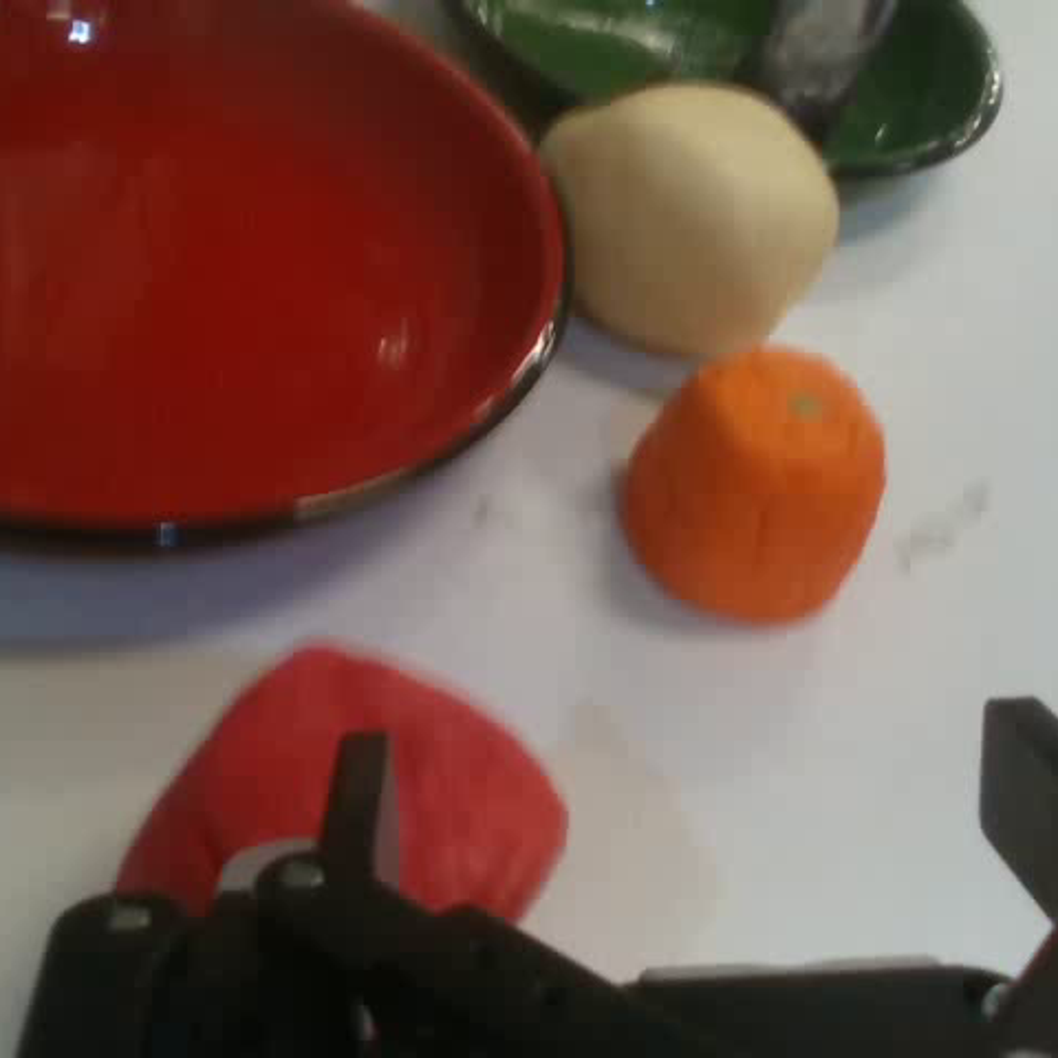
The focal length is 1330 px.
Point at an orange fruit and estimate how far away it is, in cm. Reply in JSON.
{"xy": [754, 486], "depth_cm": 30.7}
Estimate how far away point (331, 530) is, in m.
0.330
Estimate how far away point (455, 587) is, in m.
0.327
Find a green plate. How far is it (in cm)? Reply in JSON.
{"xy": [926, 100], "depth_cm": 50.7}
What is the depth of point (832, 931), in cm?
28.8
